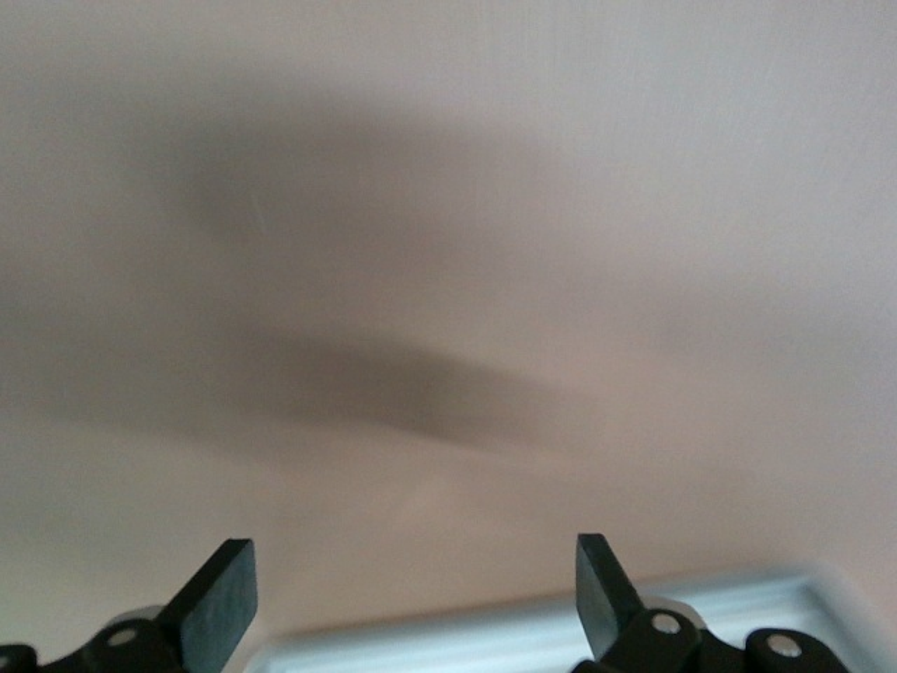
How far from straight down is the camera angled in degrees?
24
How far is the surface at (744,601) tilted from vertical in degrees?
10
